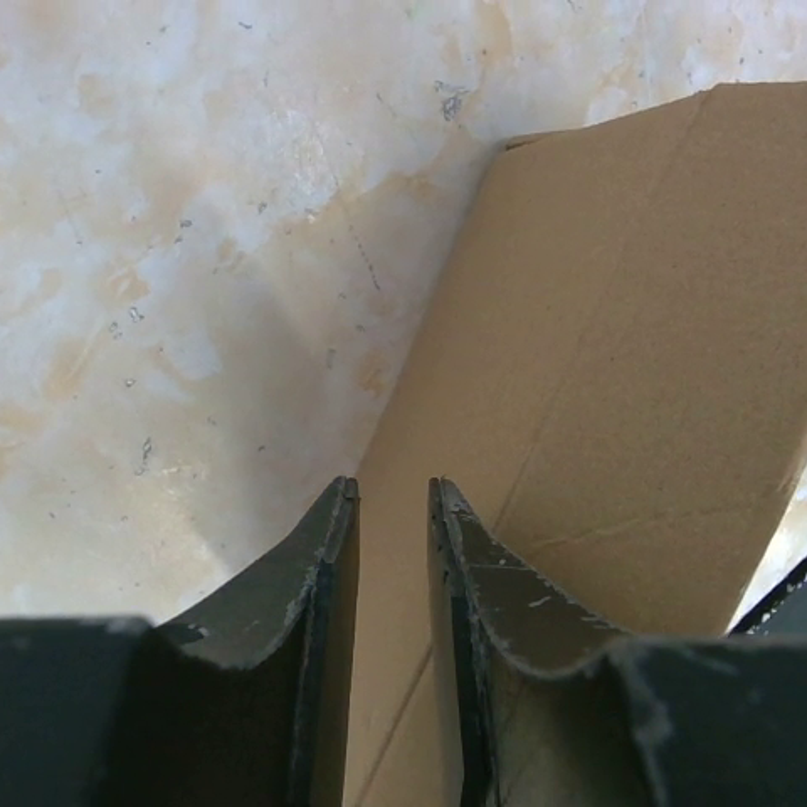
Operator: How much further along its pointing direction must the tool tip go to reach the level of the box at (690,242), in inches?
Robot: 1.3 in
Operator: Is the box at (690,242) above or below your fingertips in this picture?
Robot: Above
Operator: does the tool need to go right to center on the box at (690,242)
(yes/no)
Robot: Yes
